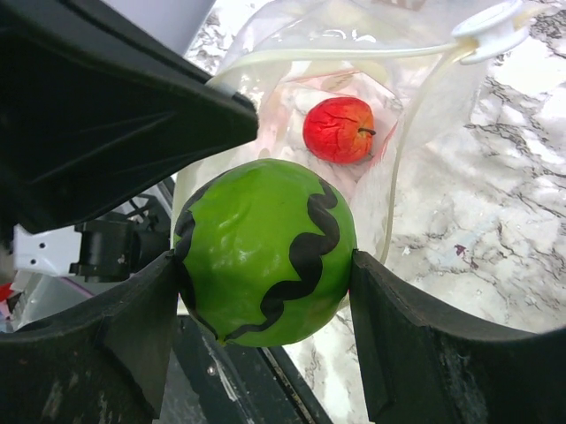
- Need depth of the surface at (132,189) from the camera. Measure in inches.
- 4.8 inches
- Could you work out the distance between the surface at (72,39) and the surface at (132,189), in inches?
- 2.1 inches
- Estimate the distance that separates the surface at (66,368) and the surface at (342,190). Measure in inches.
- 13.0 inches
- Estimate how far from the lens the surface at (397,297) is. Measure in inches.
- 3.6 inches
